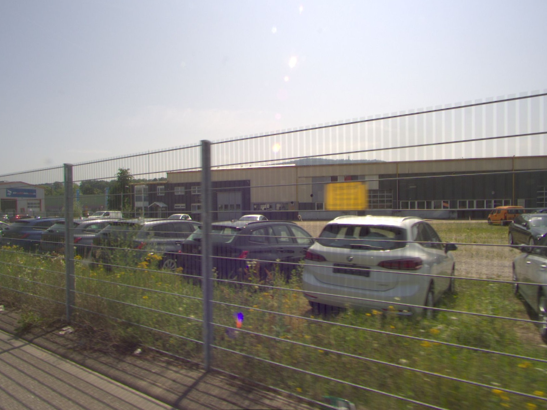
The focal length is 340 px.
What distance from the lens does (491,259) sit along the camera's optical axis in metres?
12.0

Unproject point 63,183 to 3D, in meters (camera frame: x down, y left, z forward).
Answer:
(-0.29, 2.88, 4.44)

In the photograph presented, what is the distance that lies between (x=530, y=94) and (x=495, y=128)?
217 millimetres

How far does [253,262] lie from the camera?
16.0 ft

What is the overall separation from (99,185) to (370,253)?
11.6 ft

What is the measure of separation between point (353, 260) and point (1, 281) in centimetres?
582

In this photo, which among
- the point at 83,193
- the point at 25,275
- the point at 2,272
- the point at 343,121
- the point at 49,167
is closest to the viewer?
the point at 343,121

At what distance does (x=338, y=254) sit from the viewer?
4766mm

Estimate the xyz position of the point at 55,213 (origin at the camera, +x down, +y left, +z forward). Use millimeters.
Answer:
(116, 3041, 4514)

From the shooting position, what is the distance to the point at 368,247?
4.70 meters

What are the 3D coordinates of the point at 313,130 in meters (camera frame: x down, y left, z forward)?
(-0.53, -0.29, 2.53)

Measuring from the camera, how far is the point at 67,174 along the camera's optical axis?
435 centimetres

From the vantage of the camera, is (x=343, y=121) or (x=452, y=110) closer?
(x=452, y=110)

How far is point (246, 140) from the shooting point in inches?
114

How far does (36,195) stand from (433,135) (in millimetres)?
5203

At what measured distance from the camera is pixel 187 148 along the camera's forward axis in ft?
10.6

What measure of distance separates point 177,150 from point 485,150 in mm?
2507

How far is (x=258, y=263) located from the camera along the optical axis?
5017 mm

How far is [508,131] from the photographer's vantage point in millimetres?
1967

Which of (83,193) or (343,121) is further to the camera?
(83,193)

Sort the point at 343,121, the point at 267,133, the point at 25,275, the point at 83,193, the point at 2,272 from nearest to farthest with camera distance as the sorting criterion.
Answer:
the point at 343,121, the point at 267,133, the point at 83,193, the point at 25,275, the point at 2,272

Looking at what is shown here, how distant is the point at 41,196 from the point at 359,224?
459cm

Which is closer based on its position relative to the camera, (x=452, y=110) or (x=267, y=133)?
(x=452, y=110)
